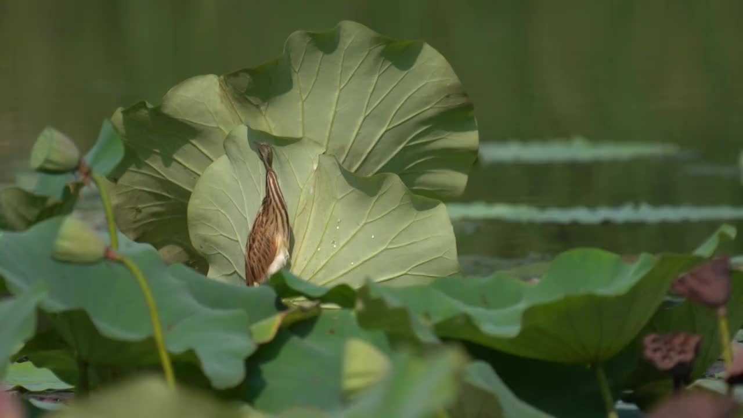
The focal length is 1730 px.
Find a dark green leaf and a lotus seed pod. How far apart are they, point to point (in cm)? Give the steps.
Dark green leaf: pixel (533, 312), depth: about 225.1 cm
Lotus seed pod: pixel (78, 242), depth: about 206.9 cm
Gap in the image plane: about 57.0 cm
Depth gap = 225.1 - 206.9 = 18.2 cm
Distance = sqrt(gap in the image plane^2 + depth gap^2) = sqrt(57.0^2 + 18.2^2) = 59.8 cm
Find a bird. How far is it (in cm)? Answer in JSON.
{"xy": [267, 227], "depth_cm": 305.1}
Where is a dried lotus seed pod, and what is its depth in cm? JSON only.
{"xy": [673, 353], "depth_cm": 216.0}
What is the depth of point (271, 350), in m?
2.392
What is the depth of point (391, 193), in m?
3.000
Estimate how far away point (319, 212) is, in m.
3.054
